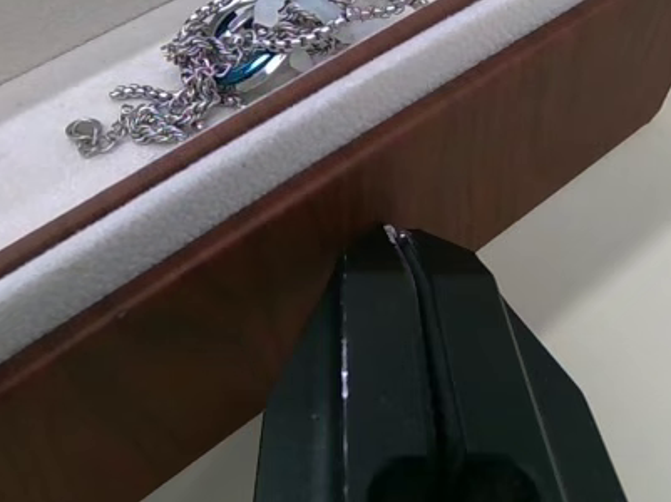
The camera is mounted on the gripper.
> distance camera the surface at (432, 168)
Approximately 9.7 cm
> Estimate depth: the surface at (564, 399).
Approximately 6.5 cm
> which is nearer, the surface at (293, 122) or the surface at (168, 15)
The surface at (293, 122)
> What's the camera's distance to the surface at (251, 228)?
Approximately 8.1 cm
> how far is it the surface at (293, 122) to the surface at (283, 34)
Approximately 6.6 cm
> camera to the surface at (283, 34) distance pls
Approximately 13.5 cm
